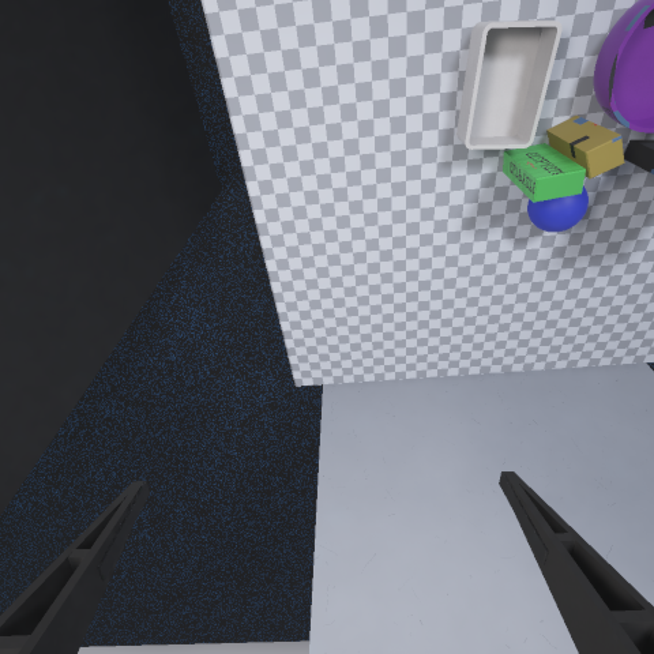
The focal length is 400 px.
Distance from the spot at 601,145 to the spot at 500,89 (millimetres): 82
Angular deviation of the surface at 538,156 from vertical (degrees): 0
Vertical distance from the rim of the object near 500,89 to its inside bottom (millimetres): 24
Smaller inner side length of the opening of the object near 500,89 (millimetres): 43
